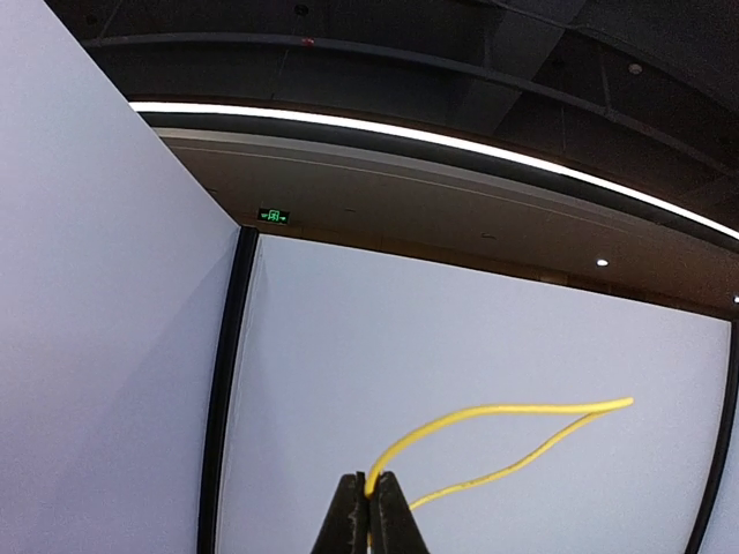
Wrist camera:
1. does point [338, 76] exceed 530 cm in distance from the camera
Nope.
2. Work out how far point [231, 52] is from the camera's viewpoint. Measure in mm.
Approximately 2270 mm.
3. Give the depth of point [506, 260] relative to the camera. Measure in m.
Approximately 3.704 m.
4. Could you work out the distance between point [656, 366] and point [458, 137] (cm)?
Approximately 170.4 cm.
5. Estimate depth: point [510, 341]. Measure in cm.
Approximately 68.9 cm.
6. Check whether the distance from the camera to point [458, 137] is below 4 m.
Yep.
